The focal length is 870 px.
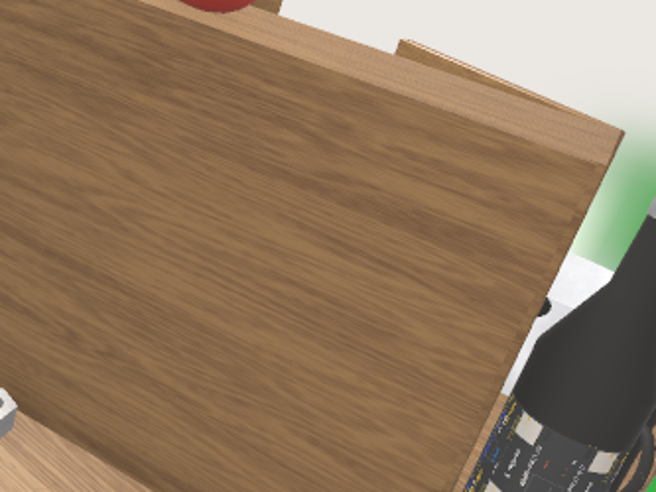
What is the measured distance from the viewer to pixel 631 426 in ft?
1.799

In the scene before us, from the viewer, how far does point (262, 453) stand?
56.0 cm

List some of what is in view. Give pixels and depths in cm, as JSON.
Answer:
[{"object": "bottle", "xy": [566, 430], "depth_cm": 54.8}]

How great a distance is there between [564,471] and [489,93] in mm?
242

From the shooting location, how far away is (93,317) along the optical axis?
582 millimetres

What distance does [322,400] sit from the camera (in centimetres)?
53.8

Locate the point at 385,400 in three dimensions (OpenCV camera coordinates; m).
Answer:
(0.032, 0.091, 0.524)

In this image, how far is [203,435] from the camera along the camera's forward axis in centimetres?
57.2

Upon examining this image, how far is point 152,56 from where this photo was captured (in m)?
0.524

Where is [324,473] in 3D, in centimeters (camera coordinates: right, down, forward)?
(-0.3, 14.2, 54.8)

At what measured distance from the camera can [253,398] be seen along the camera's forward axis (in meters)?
0.553

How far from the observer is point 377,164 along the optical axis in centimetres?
49.4
